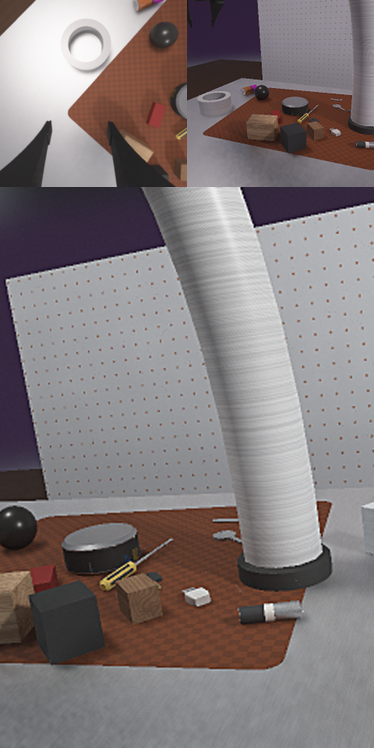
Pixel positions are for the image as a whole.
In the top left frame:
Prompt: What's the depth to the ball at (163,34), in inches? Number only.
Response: 13.8

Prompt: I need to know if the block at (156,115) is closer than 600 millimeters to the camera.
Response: Yes

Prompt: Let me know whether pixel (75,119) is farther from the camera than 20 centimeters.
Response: Yes

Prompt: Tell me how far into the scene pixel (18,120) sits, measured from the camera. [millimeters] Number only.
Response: 404

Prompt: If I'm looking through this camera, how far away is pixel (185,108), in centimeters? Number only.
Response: 38.4

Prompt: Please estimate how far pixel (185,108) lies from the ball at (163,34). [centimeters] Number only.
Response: 16.4

